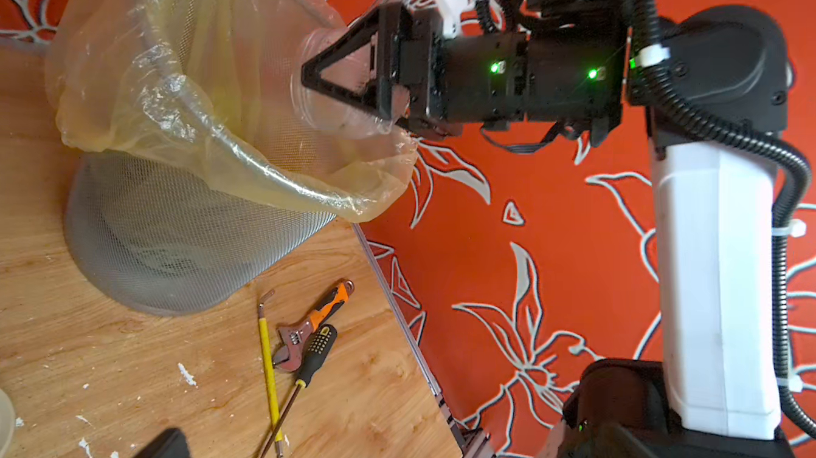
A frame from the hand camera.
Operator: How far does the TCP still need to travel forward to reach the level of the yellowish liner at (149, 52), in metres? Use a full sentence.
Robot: In the gripper's forward direction, the gap from the tips to the yellowish liner at (149, 52) measures 0.206 m.
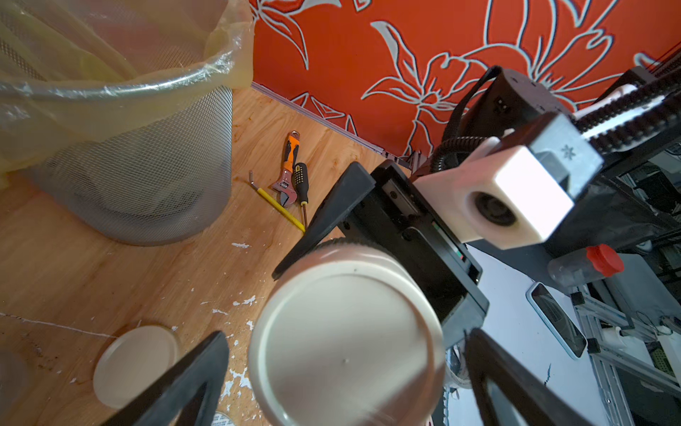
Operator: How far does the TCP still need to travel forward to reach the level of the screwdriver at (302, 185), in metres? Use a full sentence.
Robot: In the gripper's forward direction, the gap from the tips to the screwdriver at (302, 185) measures 0.405 m.
